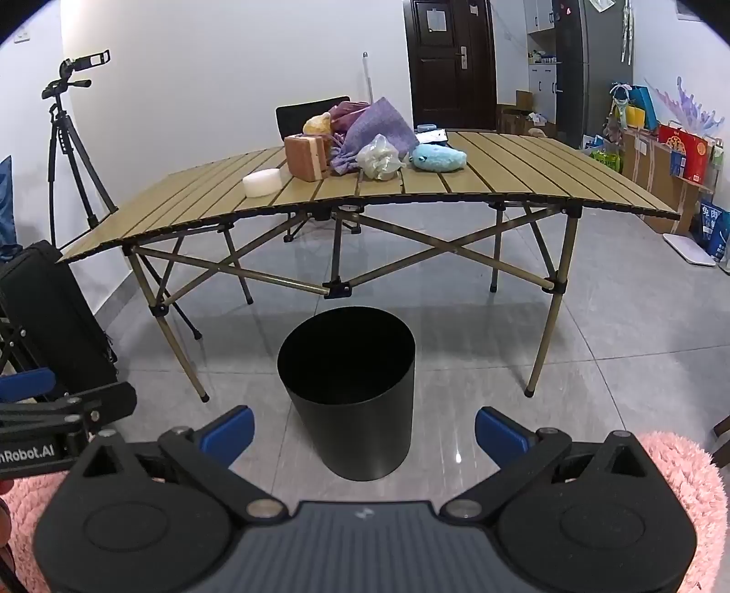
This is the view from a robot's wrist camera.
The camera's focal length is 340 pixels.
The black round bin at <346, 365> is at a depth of 27.0 inches.
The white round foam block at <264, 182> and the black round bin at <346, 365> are 15.2 inches apart.
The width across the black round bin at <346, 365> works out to 8.2 inches.
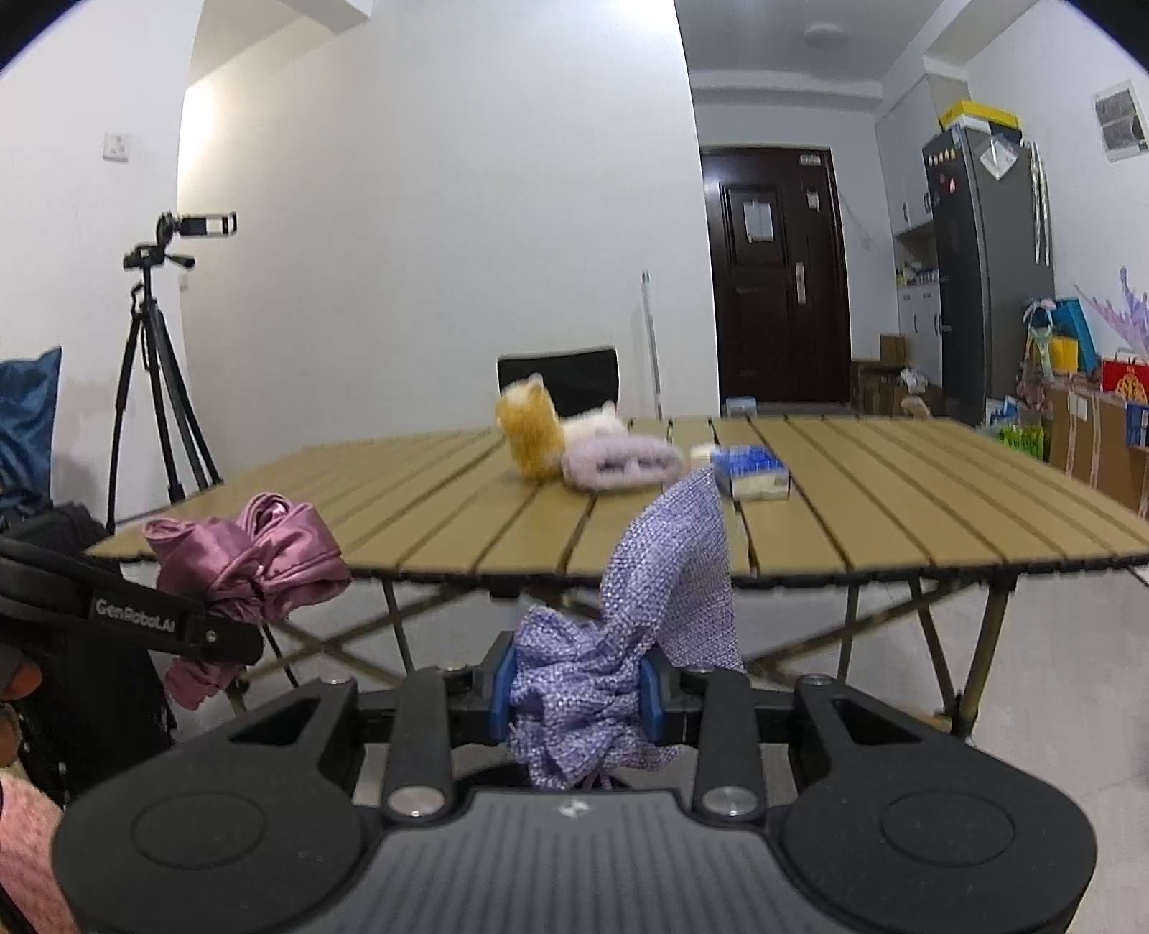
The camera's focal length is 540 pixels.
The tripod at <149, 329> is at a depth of 30.4 inches.
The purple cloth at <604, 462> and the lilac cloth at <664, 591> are 13.2 inches apart.
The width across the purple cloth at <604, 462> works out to 1.9 inches.
